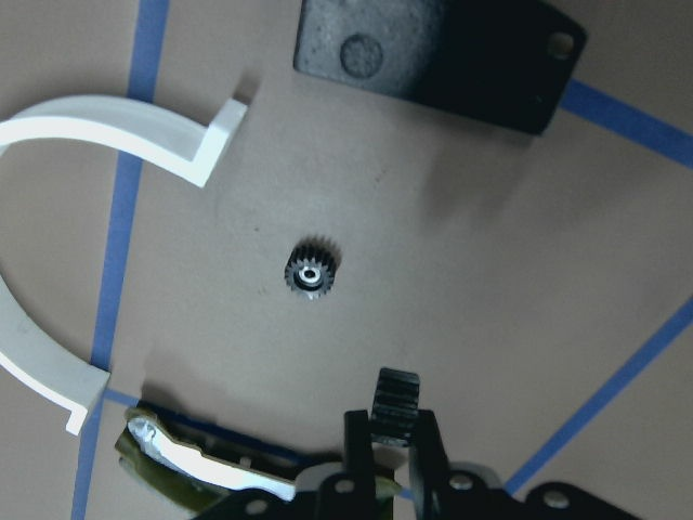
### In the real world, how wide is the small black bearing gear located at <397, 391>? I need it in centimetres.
1.3 centimetres

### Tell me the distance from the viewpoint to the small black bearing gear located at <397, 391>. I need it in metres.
0.151 metres

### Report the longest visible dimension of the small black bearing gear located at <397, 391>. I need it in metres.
0.022 metres

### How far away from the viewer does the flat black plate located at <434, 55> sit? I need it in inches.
6.1 inches

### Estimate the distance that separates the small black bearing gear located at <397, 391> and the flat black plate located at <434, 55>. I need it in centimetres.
10.3 centimetres

